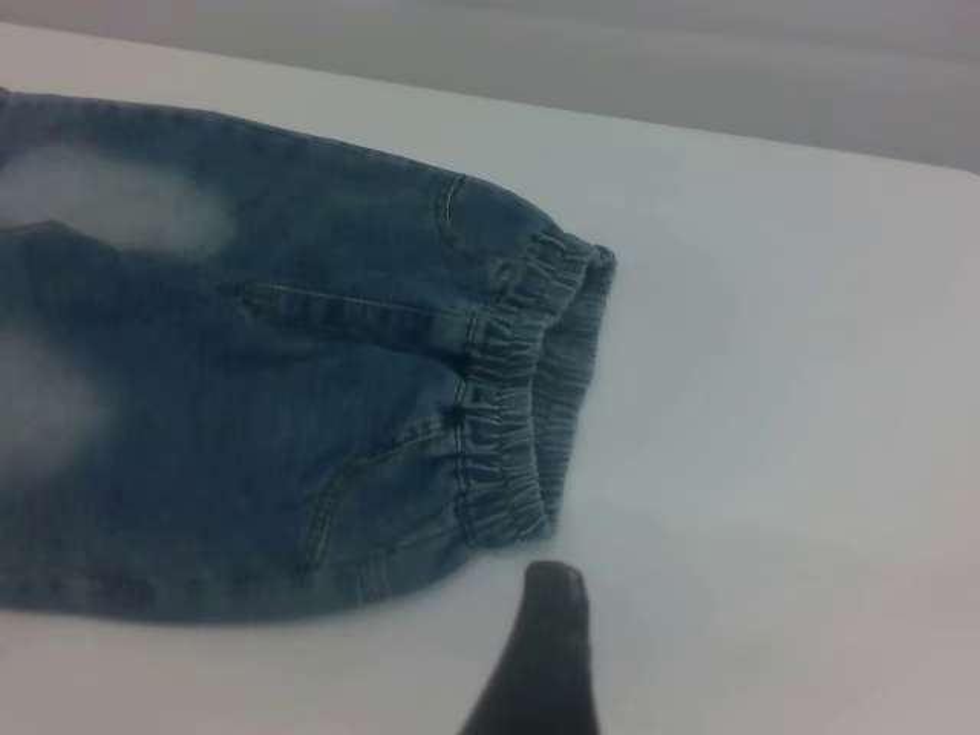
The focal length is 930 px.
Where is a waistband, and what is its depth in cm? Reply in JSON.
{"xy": [506, 414], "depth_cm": 50.5}
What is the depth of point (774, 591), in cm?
44.8
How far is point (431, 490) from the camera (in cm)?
47.9
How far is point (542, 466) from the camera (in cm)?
49.2
